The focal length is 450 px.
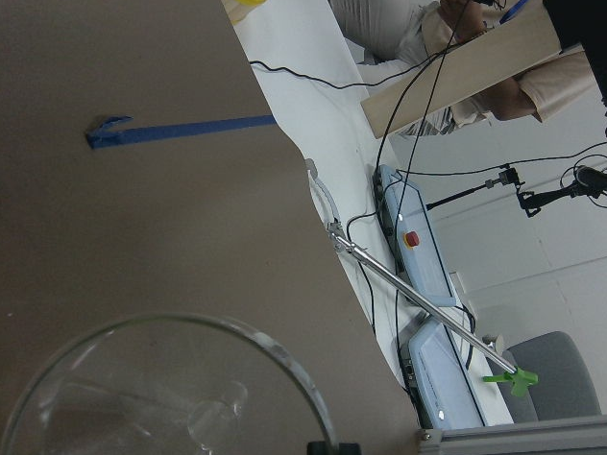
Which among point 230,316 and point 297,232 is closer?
point 230,316

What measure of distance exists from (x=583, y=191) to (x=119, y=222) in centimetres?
101.1

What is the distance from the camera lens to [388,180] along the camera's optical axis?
928 millimetres

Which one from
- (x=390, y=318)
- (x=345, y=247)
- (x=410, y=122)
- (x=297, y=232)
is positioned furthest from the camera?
(x=410, y=122)

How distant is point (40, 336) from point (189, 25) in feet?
0.976

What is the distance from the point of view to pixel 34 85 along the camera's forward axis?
0.811 feet

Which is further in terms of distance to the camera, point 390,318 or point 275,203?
point 390,318

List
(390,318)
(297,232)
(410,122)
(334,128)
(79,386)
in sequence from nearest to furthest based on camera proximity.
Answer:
(79,386), (297,232), (390,318), (334,128), (410,122)

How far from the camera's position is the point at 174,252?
28.8 centimetres

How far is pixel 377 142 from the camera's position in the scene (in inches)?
41.11

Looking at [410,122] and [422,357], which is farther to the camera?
[410,122]

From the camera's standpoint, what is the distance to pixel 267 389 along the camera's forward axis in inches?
8.39

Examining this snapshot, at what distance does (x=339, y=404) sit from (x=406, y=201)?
64.1cm

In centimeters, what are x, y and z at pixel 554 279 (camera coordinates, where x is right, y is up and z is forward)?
(113.4, -23.7, 201.2)

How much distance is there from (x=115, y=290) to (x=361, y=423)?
0.849 ft

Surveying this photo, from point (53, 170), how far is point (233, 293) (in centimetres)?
14.0

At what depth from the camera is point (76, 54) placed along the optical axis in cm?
27.8

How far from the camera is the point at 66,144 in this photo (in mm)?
251

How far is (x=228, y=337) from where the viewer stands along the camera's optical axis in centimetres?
22.1

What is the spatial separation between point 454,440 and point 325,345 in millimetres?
192

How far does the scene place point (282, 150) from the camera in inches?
17.87

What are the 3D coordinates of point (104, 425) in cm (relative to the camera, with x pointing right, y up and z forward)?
(-9.1, -9.0, 20.2)

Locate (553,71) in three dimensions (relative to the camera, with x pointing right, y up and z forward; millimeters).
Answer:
(686, 428, 1222)
